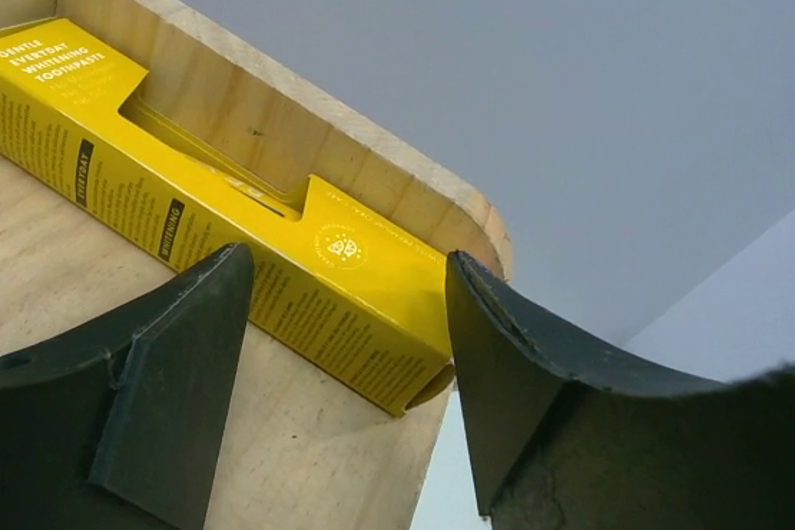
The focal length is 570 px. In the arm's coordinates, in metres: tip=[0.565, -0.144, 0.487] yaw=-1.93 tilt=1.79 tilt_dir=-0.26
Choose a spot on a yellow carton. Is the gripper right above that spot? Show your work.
Yellow carton: at (347, 287)
Going straight down, the gripper lands at: (340, 271)
Error right in the picture ≈ 0.003 m
Error up in the picture ≈ -0.004 m
Picture right, in the arm's axes = (cos(yaw), sin(yaw)) = (cos(-1.93), sin(-1.93)) = (-0.352, -0.936)
Picture up, in the arm's axes = (-sin(yaw), cos(yaw)) = (0.936, -0.352)
Move = error right · picture right + error up · picture up = 0.003 · (-0.352, -0.936) + (-0.004) · (0.936, -0.352) = (-0.005, -0.001) m
Target = tip + move = (0.565, -0.144) + (-0.005, -0.001) = (0.560, -0.145) m
Length of the move = √((-0.005)² + (-0.001)²) = 0.005 m
Lined up (within 0.02 m)? 0.005 < 0.02, so yes
